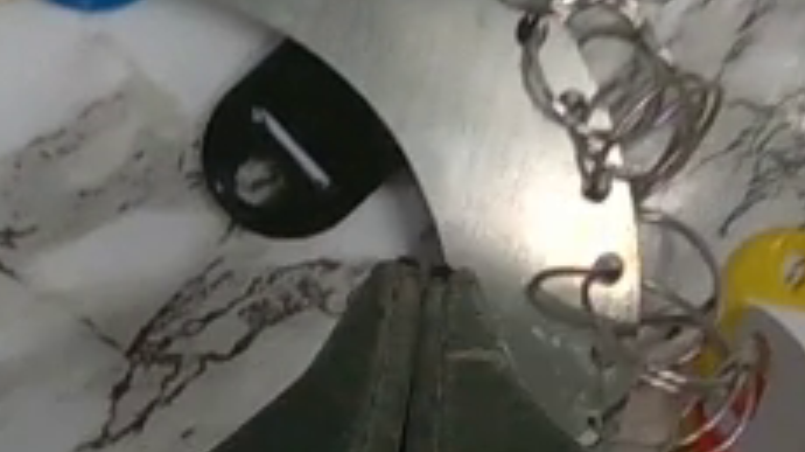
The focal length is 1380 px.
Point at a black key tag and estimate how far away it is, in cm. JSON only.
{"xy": [302, 152], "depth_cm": 17.8}
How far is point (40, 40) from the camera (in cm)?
16.7
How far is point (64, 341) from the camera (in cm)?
17.2
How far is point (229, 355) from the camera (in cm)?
17.9
